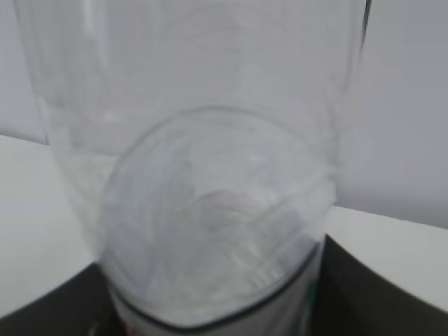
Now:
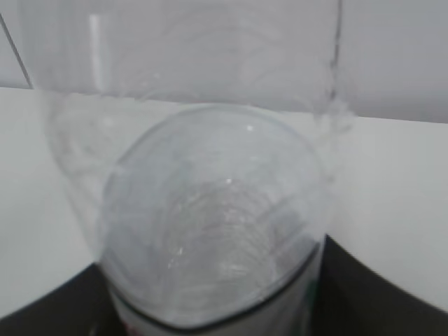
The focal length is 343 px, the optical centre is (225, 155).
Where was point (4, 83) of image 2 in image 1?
[18, 135]
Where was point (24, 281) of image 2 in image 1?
out of view
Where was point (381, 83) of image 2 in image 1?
[373, 184]
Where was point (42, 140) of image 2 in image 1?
[46, 197]
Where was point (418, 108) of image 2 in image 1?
[407, 210]
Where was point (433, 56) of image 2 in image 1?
[421, 166]
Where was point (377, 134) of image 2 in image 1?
[368, 231]
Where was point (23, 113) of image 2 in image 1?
[31, 167]
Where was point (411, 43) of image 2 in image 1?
[401, 153]
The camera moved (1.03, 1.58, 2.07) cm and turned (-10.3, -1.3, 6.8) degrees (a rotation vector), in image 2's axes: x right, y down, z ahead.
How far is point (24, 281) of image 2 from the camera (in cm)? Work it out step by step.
In image 1: out of view, so can't triangulate
Depth ≈ 23.1 cm
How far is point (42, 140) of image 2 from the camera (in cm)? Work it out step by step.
In image 1: (46, 197)
Lens distortion: small
With the camera's turn undone = (46, 197) rotated by (10.3, 1.3, -6.8) degrees = (60, 155)
Parallax in x = 60 - 42 = 18 px
Pixels from centre = 60 - 225 = -165 px
Depth = (focal length × move right - pixels from centre × move ahead) / parallax = (343 × 1.03 - (-165) × 2.07) / 18 = (353.29 - (-341.55)) / 18 = 694.84 / 18 = 38.6 cm
